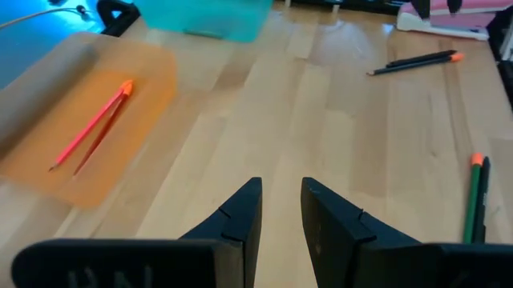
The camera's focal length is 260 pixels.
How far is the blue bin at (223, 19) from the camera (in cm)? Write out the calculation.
Actual span ≈ 24.5 cm
Edges: (145, 21), (264, 21)
Span in the image = 264 − 145 = 119 px
Depth = focal length × actual span ÷ span in the image = 260 × 24.5 ÷ 119 = 53.5 cm
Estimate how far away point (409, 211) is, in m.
0.315
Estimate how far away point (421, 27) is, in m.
0.510
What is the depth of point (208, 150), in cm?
37.1
